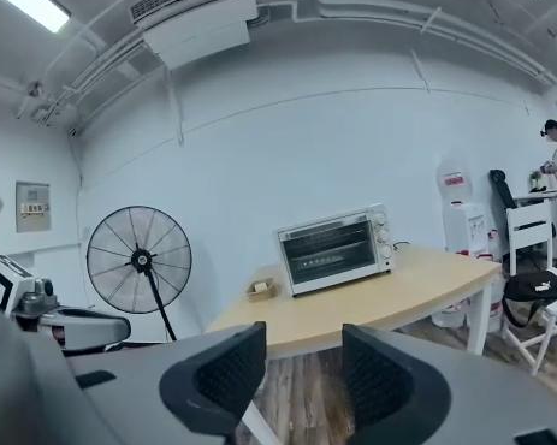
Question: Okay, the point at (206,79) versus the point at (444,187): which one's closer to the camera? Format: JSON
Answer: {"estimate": "point at (444,187)"}

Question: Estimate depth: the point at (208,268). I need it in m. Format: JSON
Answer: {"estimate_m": 1.63}

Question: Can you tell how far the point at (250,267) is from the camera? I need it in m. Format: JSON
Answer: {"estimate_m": 1.57}

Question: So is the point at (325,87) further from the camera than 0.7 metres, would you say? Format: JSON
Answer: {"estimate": true}

